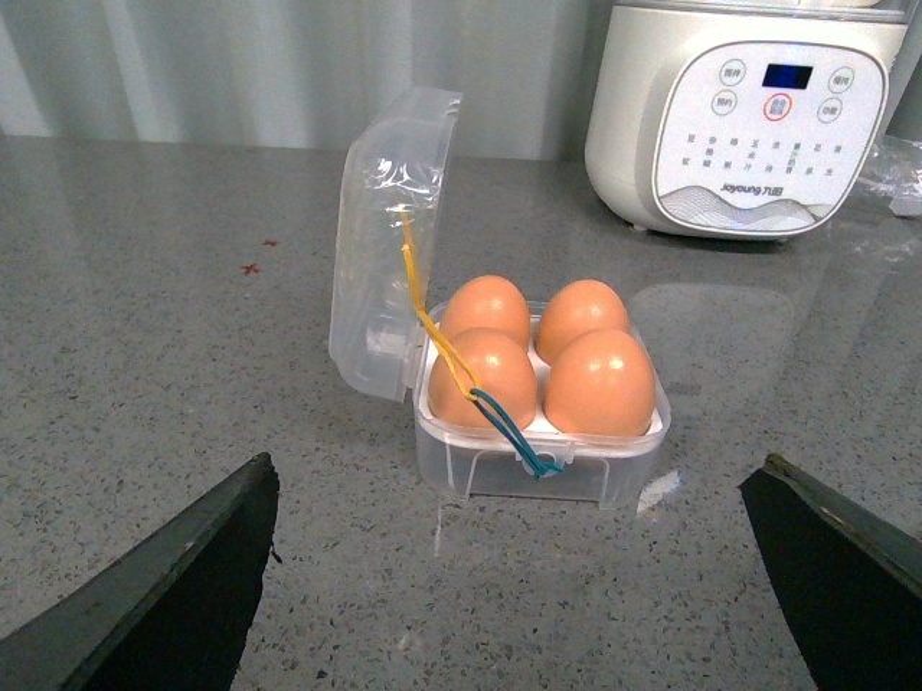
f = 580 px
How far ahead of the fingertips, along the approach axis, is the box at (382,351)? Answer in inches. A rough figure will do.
The box at (382,351) is 4 in ahead.
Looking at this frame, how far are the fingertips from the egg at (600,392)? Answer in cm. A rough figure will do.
12 cm from the fingertips.
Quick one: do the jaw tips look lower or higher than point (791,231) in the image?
The jaw tips are lower in the image.
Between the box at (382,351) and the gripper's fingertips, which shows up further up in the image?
The box at (382,351) is further up in the image.
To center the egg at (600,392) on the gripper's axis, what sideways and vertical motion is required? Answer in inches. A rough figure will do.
Go 2 in right and 2 in down.
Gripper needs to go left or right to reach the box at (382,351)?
Pretty sure it's left.
